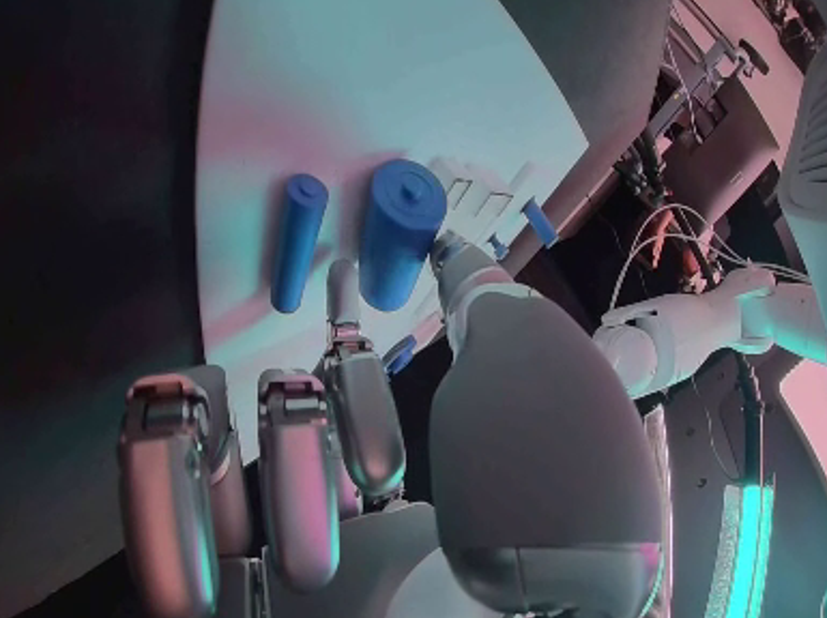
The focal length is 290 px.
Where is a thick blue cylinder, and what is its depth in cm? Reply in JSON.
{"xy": [400, 230], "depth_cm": 10.9}
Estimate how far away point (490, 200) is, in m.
0.163
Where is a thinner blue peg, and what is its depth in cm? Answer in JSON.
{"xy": [297, 241], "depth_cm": 8.9}
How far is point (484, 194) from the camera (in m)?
0.157
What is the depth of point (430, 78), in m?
0.095
